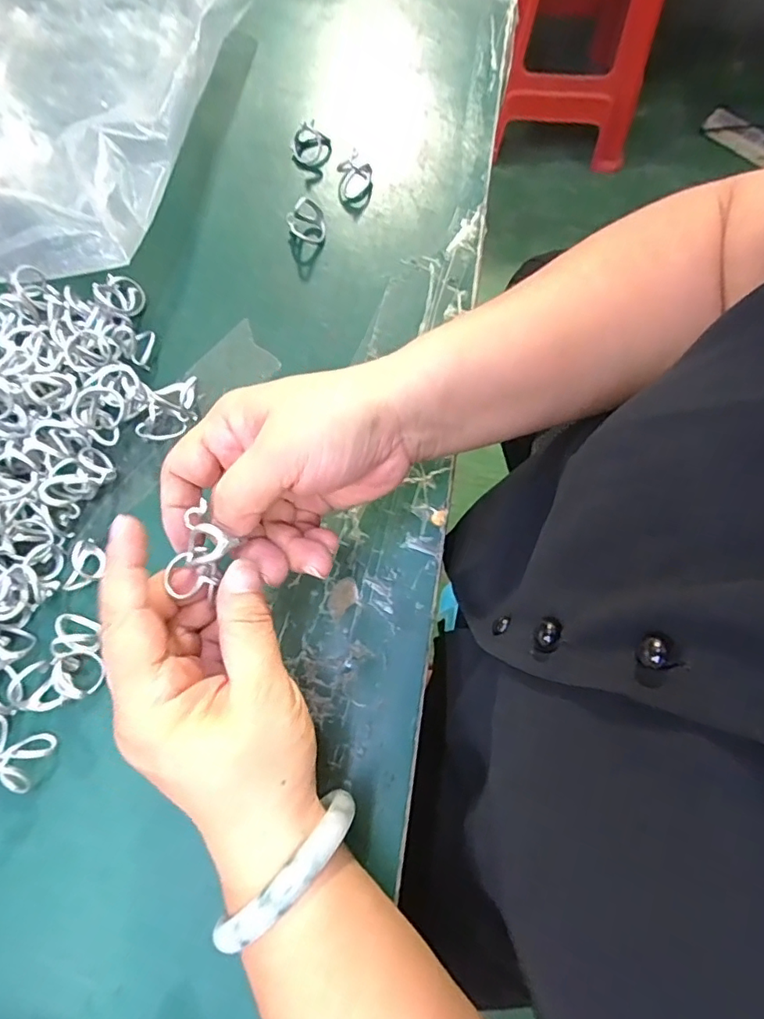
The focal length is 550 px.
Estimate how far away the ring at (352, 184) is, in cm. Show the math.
Opposite edges: (353, 155), (356, 213)
Actual size: about 4.0 cm
Apparent size = sqrt((356 - 353)^2 + (213 - 155)^2) = 58 px
Distance from the camera = focal length * actual size / apparent size = 550 * 4.0 / 58 = 37.9 cm
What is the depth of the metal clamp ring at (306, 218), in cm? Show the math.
Opposite edges: (306, 196), (306, 243)
Actual size: about 3.1 cm
Apparent size = 243 - 196 = 47 px
Distance from the camera = focal length * actual size / apparent size = 550 * 3.1 / 47 = 36.3 cm
